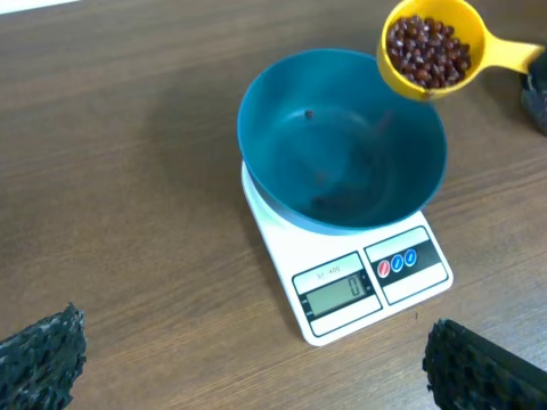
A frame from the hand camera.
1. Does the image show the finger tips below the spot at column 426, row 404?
No.
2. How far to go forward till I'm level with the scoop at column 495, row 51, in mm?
Close to 175 mm.
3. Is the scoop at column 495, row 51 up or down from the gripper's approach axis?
To aim directly at the scoop at column 495, row 51, the end effector must shift, in its own frame, up.
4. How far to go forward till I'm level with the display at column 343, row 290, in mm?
Close to 190 mm.
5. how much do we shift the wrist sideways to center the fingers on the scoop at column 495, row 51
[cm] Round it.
I'd say 14 cm to the right.
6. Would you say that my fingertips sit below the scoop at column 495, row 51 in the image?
Yes.
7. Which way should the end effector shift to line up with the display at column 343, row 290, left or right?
Confirmed: right.
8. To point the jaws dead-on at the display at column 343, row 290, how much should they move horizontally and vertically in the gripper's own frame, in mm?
You'd move 73 mm to the right and 140 mm down.
